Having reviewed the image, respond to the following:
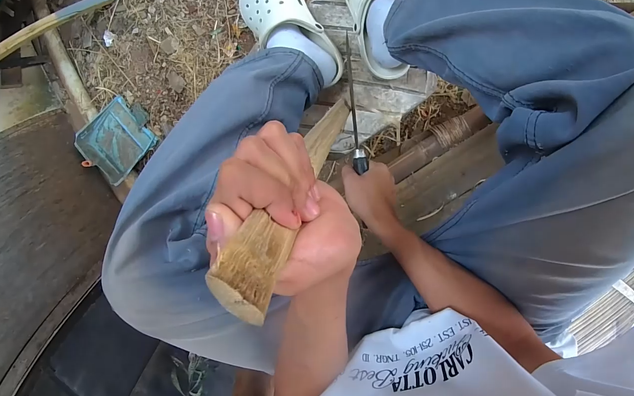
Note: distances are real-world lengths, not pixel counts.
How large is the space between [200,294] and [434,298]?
24.8 cm

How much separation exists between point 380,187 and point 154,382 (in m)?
1.002

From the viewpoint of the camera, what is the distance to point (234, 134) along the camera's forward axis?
0.366m

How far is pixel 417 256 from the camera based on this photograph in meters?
0.339

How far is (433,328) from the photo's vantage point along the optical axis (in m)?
0.271

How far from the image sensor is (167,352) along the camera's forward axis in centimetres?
91.6

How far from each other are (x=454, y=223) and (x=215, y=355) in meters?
0.311

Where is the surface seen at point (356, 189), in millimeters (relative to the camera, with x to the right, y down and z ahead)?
(52, -12, 408)

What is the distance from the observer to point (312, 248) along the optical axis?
13.8 cm

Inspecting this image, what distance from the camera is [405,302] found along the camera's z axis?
0.357 m

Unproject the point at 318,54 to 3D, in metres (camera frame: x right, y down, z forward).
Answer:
(-0.002, -0.240, 0.472)

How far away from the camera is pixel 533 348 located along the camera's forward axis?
203mm

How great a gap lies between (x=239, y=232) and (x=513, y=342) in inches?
10.30

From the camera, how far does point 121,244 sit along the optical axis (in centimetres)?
26.1

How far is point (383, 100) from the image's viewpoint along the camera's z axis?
0.539m

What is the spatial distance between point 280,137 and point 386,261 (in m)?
0.276

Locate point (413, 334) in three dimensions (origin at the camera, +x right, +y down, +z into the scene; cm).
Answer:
(9.9, 14.2, 28.4)
